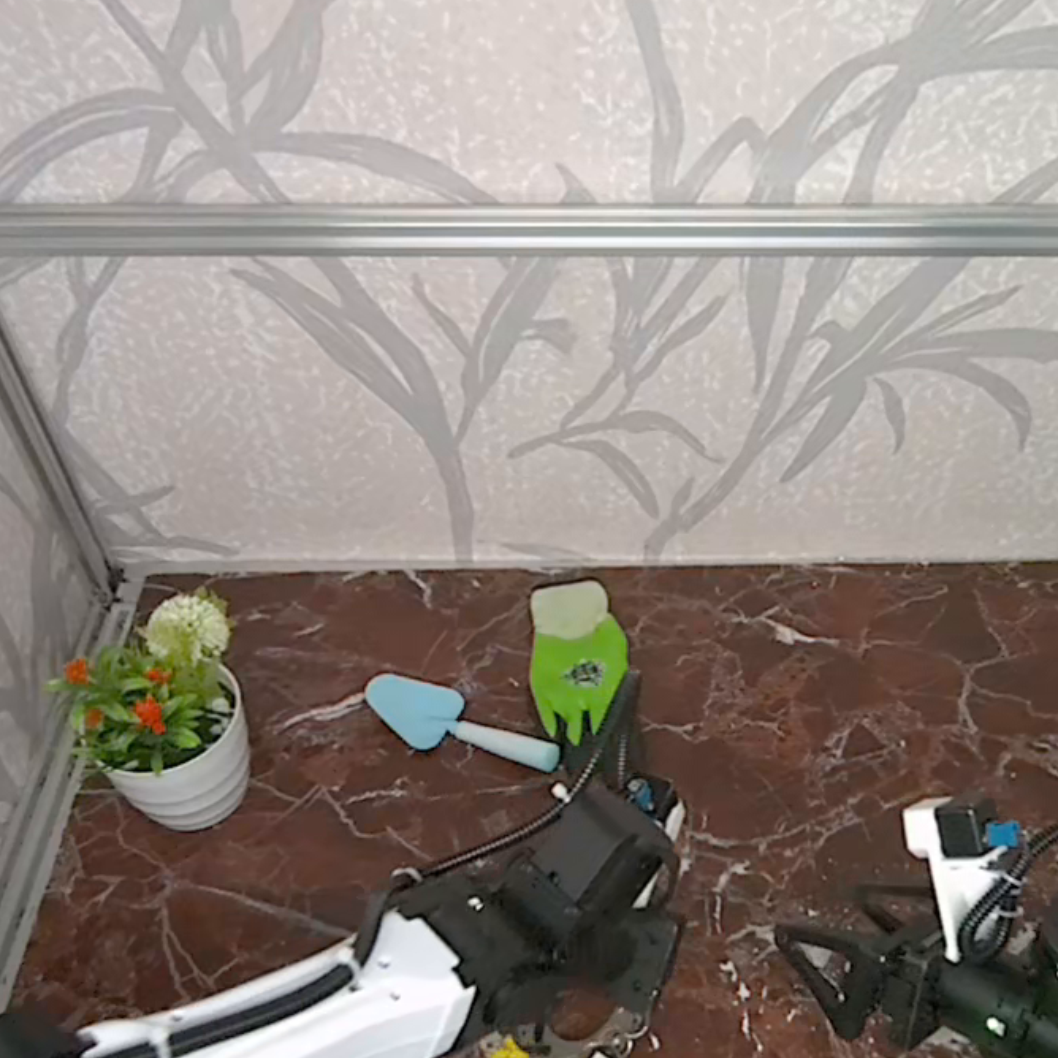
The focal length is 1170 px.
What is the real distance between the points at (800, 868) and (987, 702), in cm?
27.5
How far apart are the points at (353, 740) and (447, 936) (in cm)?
53.4
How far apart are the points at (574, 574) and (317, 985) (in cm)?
75.8
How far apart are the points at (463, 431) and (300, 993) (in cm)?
73.4
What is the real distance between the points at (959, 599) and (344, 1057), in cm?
88.0
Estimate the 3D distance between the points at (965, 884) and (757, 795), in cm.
37.8
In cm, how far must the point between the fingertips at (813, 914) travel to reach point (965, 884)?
11.4
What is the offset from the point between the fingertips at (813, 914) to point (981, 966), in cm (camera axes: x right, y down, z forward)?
8.3, 1.3, -8.5
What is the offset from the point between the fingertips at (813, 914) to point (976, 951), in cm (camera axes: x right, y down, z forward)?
7.8, 0.2, -9.3
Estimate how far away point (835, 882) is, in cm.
100.2
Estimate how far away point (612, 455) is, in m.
1.167
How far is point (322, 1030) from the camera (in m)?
0.518
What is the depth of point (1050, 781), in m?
1.070
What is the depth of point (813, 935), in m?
0.704
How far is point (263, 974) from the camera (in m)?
0.529
